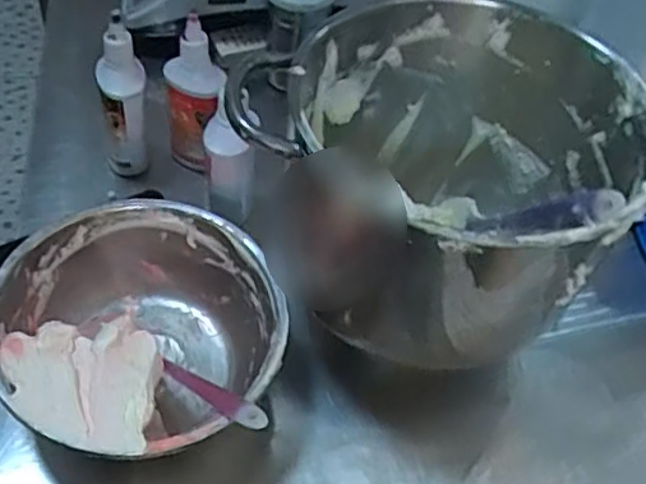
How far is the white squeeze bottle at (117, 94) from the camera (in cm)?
64.5
